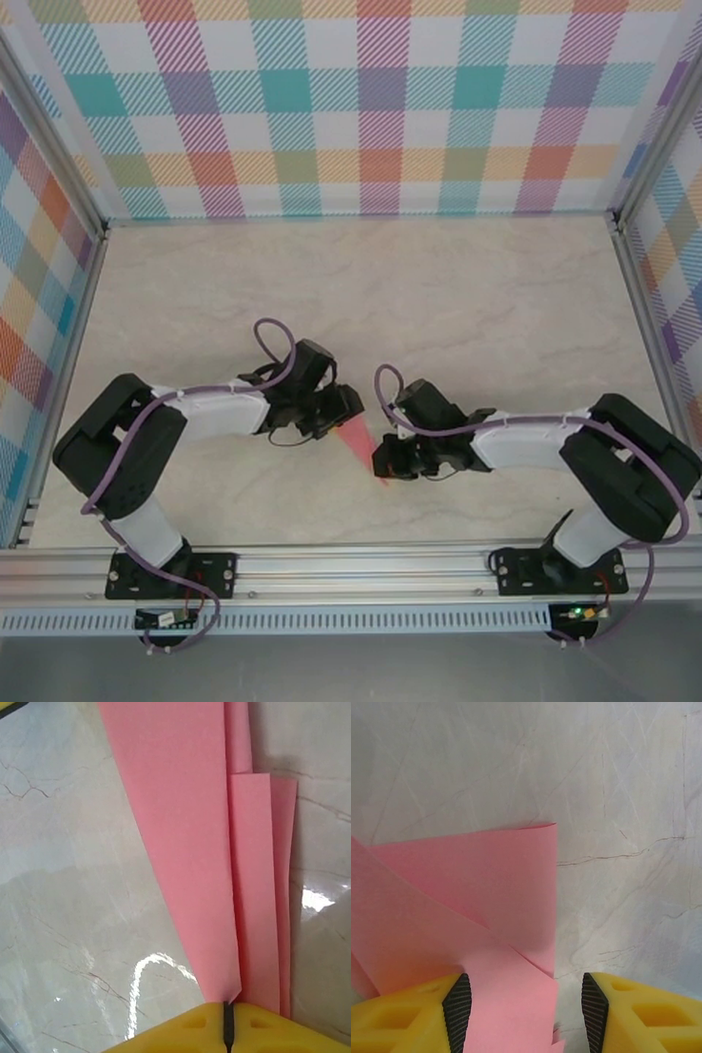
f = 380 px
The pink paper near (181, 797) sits 5.6 centimeters from the gripper's fingertips.
